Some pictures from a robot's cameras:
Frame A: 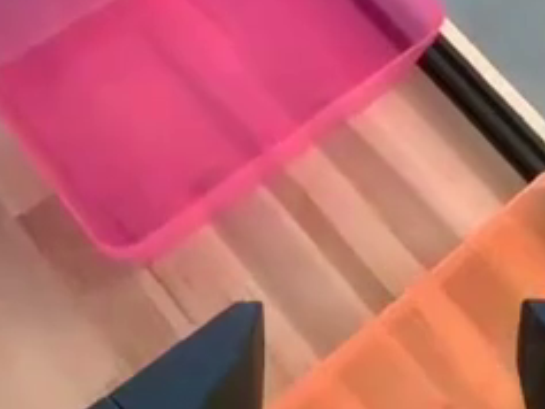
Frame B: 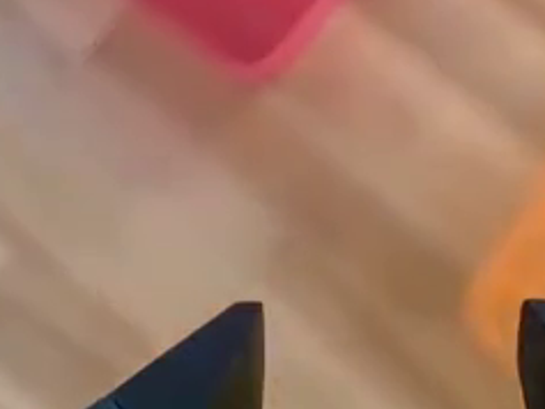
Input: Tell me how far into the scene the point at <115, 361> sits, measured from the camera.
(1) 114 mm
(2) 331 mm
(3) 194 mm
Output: (2) 331 mm
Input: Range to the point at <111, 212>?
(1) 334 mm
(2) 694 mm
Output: (1) 334 mm
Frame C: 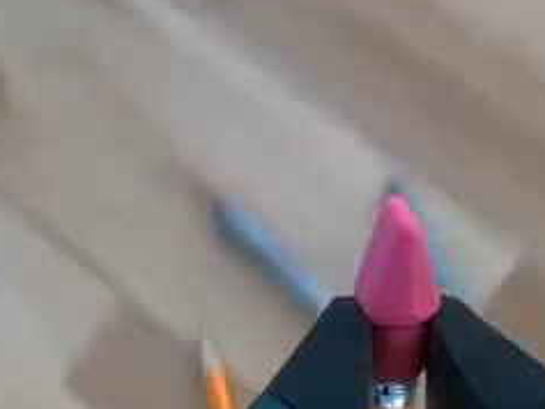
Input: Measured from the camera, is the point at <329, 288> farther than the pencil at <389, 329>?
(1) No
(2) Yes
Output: (2) Yes
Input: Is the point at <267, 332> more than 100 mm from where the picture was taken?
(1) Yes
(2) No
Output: (1) Yes
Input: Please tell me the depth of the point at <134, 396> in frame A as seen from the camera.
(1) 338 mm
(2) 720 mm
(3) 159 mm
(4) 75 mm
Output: (4) 75 mm
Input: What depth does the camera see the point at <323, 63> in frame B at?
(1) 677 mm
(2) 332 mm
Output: (2) 332 mm
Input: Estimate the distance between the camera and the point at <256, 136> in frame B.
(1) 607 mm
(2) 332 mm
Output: (2) 332 mm
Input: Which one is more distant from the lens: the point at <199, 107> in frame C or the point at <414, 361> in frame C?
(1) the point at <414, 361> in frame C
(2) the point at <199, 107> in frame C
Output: (2) the point at <199, 107> in frame C
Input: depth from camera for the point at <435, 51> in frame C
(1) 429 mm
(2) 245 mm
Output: (2) 245 mm
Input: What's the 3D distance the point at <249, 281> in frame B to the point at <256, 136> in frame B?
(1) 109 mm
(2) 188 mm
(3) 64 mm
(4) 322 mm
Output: (3) 64 mm
